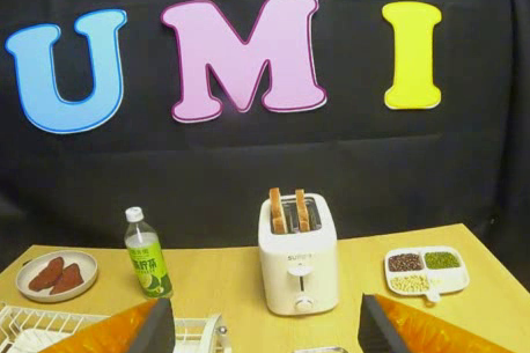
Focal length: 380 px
Compared with the white dish rack at (24, 330), the bottle sits to the right in the photo.
From the camera's view, relative to the toaster, the white dish rack at (24, 330) is on the left.
The vertical direction in the picture that takes the white dish rack at (24, 330) to the toaster is up.
